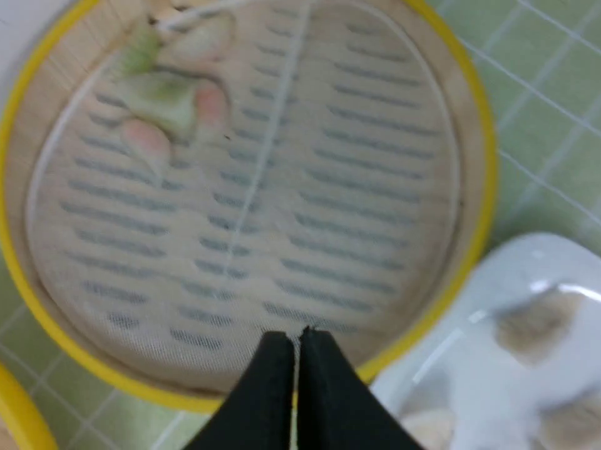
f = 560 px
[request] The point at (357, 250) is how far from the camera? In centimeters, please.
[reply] About 31.4 centimeters.
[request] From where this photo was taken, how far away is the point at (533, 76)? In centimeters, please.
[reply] About 36.8 centimeters.
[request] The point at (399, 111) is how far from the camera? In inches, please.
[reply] About 12.9 inches.
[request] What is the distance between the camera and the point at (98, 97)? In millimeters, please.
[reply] About 331 millimeters.
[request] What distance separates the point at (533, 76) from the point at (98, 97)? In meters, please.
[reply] About 0.270 meters.
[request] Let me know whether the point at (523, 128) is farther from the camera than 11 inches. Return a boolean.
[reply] True
